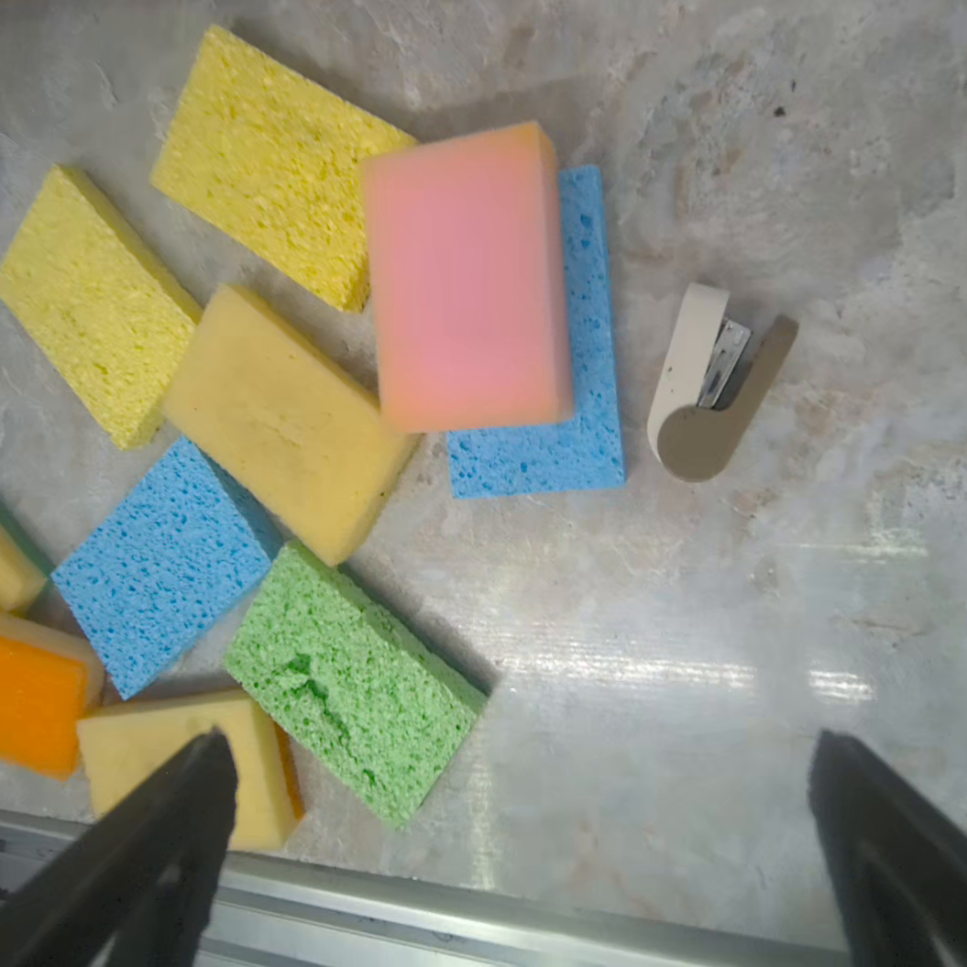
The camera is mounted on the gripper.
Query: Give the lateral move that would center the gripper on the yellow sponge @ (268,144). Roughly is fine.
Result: 0.12 meters to the left
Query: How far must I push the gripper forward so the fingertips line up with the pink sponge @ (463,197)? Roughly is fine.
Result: 0.18 meters
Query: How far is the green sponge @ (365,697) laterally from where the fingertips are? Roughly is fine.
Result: 0.08 meters to the left
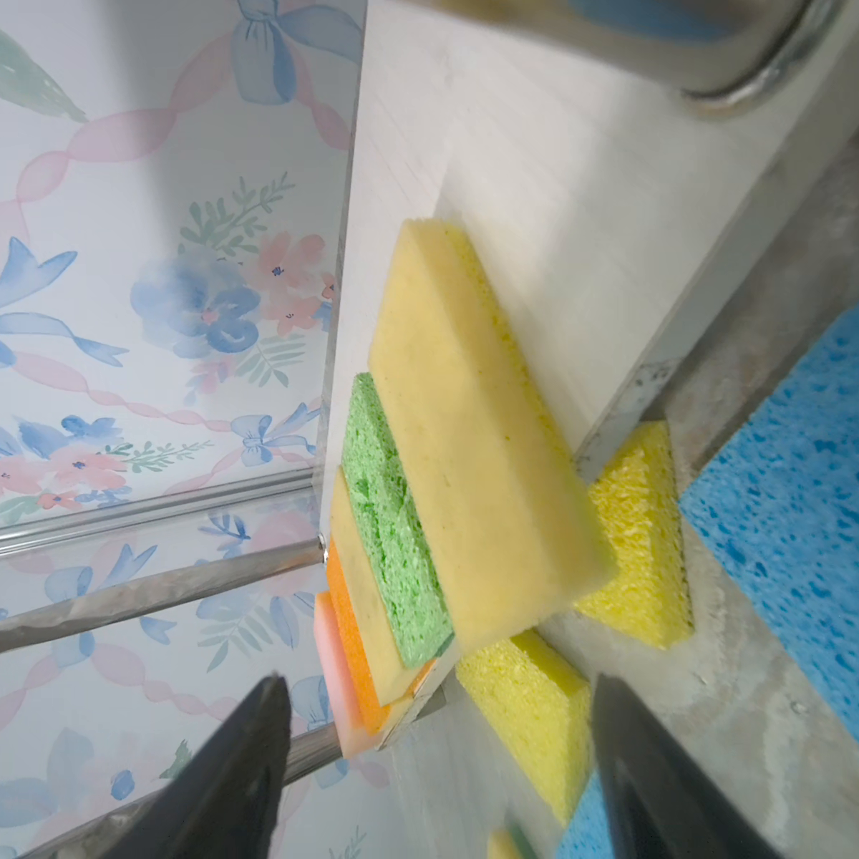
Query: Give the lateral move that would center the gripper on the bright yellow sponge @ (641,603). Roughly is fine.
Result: 0.07 meters to the right
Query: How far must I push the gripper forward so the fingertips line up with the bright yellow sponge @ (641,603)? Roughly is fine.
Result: 0.07 meters
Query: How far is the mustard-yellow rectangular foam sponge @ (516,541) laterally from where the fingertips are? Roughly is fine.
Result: 0.02 meters to the right
